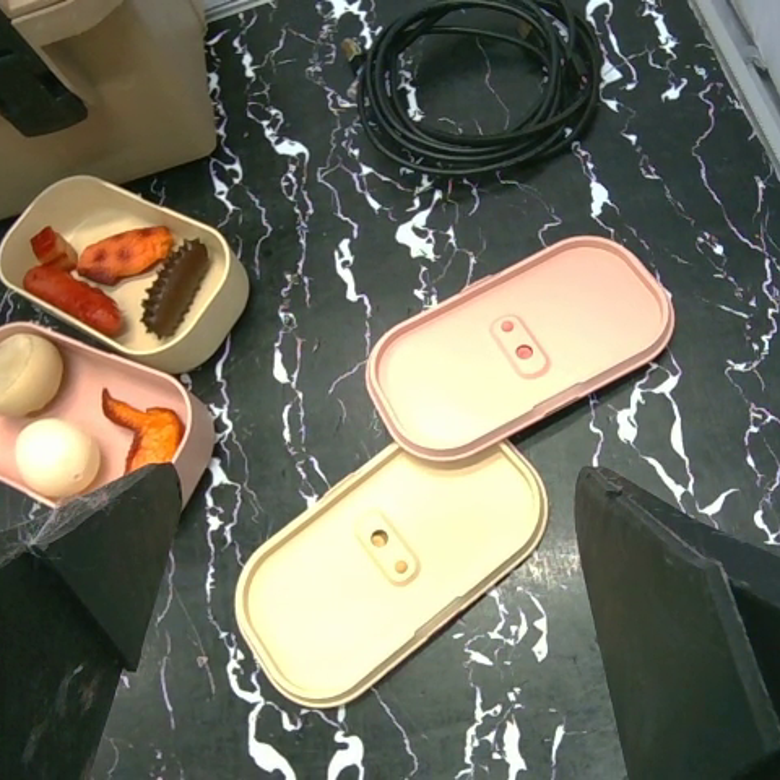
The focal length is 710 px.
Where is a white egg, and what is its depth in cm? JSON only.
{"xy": [54, 447], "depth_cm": 43.3}
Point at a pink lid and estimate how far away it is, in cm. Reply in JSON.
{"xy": [561, 324], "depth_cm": 43.3}
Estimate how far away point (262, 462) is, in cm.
45.0
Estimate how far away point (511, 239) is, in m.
0.473
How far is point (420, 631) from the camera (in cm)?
38.3
